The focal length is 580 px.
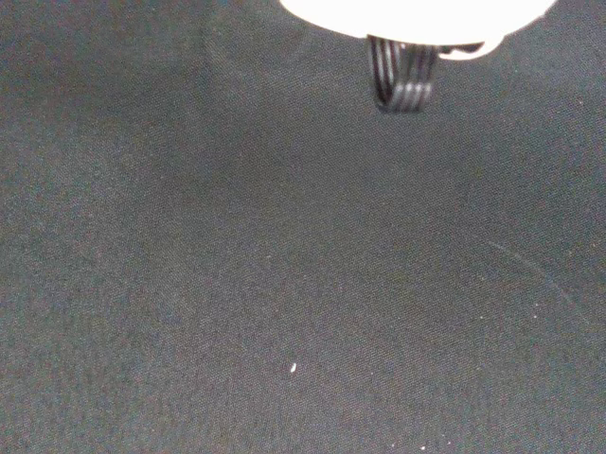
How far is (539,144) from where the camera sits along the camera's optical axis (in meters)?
0.213

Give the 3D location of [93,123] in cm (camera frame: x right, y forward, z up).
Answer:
(-7.5, 20.7, 3.7)

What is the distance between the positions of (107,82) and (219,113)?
0.133 ft

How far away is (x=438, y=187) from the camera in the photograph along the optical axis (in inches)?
8.34

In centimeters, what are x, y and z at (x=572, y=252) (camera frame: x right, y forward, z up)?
(9.8, 21.5, -0.9)

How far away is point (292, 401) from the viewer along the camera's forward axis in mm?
212

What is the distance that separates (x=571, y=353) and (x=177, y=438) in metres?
0.148

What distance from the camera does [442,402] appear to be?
0.214m

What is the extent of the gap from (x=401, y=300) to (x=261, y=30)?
0.110 m

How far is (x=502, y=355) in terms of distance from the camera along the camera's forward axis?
0.215m

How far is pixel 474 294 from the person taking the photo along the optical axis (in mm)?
214

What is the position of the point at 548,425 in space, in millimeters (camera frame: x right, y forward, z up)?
(90, 216, -73)

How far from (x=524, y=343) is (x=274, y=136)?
0.392ft

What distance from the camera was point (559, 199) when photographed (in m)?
0.214

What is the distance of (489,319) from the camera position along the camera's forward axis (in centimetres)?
21.4

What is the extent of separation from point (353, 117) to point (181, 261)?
8.1 centimetres

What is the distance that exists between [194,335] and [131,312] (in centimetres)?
2.4

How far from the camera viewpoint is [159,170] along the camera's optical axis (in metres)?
0.208
